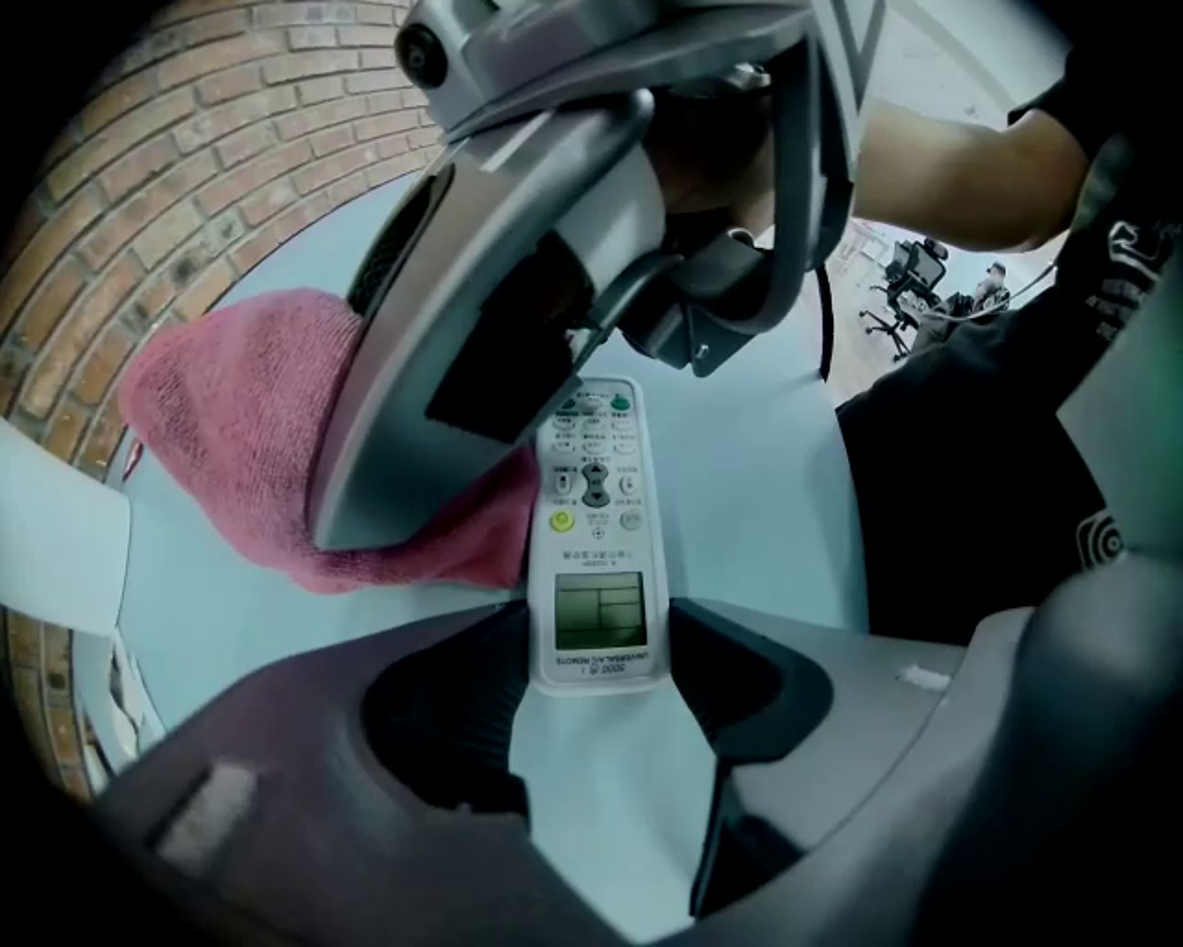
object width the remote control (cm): 3.6
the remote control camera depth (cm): 7.7
